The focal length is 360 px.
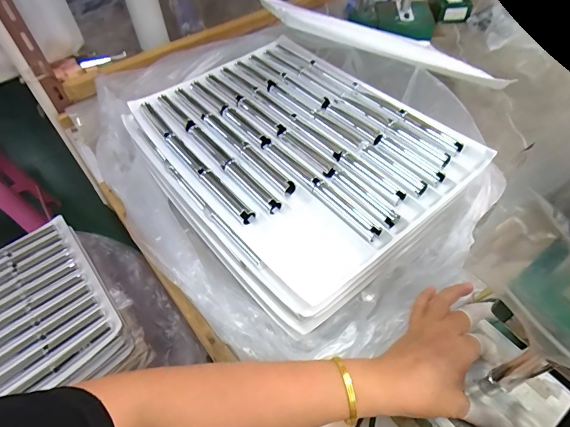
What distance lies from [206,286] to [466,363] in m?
0.272

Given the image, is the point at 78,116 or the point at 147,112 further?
the point at 78,116

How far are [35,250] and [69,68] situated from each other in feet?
1.284

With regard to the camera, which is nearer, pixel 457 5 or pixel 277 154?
pixel 277 154

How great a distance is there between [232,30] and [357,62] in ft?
1.234

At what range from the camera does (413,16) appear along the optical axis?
857 mm

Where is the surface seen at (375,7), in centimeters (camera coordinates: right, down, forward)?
(22.7, -51.6, 90.7)

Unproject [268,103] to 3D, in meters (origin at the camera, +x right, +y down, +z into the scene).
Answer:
(-0.025, -0.166, 0.544)

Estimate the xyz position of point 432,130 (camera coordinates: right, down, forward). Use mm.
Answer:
(200, -112, 490)

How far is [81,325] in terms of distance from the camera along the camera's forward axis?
585 mm

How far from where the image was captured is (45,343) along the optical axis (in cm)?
56.5

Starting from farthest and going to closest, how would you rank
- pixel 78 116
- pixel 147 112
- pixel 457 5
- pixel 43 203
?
pixel 43 203
pixel 457 5
pixel 78 116
pixel 147 112

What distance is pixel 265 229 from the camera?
42.3cm

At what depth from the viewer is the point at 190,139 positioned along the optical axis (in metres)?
0.509

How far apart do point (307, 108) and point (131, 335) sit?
1.619ft

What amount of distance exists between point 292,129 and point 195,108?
191 millimetres

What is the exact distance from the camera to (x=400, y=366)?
0.322m

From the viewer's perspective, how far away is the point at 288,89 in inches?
22.15

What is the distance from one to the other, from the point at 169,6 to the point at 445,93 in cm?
63.8

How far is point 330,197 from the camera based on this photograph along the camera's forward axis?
0.426 metres

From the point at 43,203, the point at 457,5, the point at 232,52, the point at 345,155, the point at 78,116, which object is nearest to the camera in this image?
the point at 345,155

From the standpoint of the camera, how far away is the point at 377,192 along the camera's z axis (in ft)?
1.420

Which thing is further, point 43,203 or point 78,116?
point 43,203
